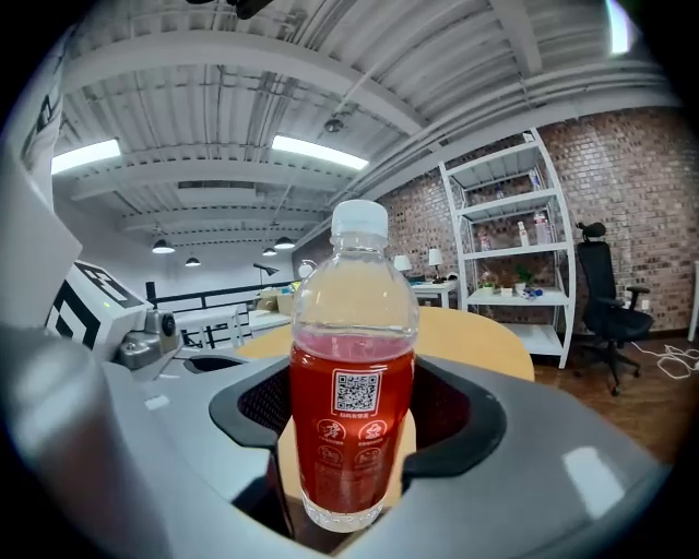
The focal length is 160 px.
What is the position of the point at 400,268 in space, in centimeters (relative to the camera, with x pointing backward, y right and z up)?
(-184.0, 54.3, 7.3)

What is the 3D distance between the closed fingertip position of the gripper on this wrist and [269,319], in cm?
105.6

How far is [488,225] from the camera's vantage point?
1595mm

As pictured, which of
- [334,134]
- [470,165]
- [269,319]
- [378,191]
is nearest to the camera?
[269,319]

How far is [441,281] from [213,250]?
6.370 metres

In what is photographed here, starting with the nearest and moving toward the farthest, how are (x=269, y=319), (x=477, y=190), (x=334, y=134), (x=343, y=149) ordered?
(x=269, y=319) < (x=477, y=190) < (x=334, y=134) < (x=343, y=149)

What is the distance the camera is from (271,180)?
2.366 m

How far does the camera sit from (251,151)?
6.228 ft

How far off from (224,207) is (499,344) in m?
5.013

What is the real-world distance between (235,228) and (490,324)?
21.251ft

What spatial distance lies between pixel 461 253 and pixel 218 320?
7.406ft

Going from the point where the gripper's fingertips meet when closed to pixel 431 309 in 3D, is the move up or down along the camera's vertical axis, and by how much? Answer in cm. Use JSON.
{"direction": "down", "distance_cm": 14.2}

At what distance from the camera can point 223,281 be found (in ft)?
15.389

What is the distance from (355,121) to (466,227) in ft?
6.706

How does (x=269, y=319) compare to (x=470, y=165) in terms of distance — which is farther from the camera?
(x=470, y=165)

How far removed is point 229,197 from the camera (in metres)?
2.348

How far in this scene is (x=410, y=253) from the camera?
2601 mm

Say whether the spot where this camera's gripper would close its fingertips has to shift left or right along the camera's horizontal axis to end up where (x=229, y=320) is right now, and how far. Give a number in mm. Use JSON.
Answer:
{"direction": "left", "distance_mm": 1063}

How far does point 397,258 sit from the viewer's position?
187.4cm

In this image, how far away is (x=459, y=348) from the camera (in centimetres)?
39.7

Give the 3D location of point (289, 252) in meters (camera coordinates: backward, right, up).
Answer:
(-6.065, -2.440, 0.839)

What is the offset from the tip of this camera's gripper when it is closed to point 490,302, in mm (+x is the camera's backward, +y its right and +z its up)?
(-1093, 1239, -203)

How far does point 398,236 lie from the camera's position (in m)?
2.756

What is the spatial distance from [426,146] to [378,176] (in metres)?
0.931

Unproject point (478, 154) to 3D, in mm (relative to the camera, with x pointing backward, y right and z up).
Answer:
(-1503, 1614, 1541)

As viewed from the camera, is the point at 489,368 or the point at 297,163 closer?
the point at 489,368

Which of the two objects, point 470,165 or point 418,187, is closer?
point 470,165
